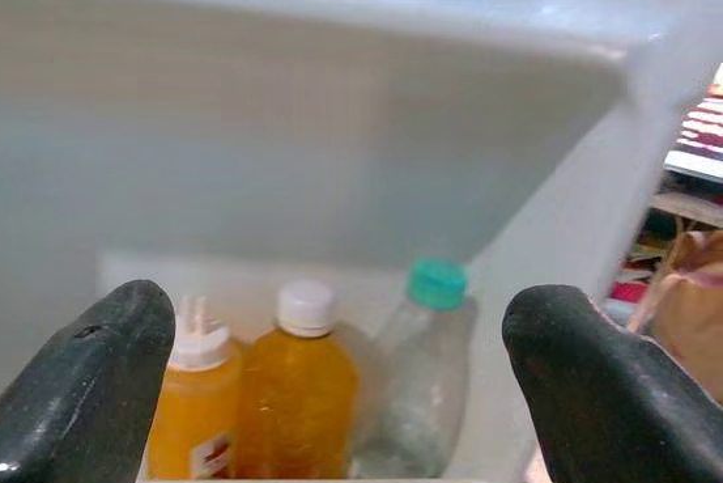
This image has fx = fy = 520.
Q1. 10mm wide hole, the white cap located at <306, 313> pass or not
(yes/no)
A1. no

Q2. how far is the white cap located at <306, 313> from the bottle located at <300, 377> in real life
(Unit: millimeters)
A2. My estimate is 35mm.

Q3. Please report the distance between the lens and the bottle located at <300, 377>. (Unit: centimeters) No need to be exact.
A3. About 25cm.

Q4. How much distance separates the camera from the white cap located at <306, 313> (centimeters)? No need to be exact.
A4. Maybe 24cm.

